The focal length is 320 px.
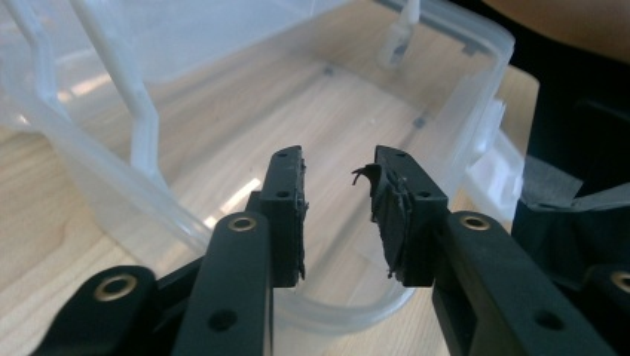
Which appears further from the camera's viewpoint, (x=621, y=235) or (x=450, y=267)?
(x=621, y=235)

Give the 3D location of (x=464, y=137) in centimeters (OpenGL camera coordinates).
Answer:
(8.5, 2.3, -18.2)

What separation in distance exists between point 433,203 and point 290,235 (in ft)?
0.120

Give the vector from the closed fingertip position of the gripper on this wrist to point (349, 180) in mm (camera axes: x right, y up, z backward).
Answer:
(20, 6, -158)

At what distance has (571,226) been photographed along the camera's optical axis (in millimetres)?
292

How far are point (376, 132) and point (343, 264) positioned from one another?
0.153 meters

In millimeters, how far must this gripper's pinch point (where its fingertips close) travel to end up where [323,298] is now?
111

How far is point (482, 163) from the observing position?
0.207 meters

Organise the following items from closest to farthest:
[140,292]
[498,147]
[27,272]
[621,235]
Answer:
[140,292]
[27,272]
[498,147]
[621,235]

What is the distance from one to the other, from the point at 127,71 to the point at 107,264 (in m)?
0.131

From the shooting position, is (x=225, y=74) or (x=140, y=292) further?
(x=225, y=74)

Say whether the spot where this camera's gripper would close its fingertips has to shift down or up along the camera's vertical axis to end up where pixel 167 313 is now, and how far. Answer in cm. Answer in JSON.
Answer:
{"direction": "down", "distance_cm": 2.0}

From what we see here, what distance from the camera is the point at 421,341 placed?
0.197 m

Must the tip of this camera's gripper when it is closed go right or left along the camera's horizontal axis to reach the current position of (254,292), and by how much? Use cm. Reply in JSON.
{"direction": "left", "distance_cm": 2.0}

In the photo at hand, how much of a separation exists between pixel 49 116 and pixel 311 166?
18.0 centimetres

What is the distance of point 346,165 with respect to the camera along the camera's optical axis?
283mm

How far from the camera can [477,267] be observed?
6.0cm

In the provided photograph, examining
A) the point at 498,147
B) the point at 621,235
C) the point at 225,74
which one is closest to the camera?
the point at 498,147

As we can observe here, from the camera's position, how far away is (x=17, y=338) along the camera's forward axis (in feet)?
0.509

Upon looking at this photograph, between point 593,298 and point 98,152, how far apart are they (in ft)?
0.463

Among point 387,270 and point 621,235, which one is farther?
point 621,235

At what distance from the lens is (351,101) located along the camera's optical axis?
348mm

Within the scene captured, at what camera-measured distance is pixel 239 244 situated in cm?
6.8

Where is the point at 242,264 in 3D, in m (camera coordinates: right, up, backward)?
(-0.014, -0.017, -0.062)

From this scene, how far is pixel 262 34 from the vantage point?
1.323 ft

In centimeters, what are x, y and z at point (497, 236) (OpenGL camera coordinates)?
(4.0, -1.3, -7.0)

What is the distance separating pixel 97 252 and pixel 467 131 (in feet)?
0.745
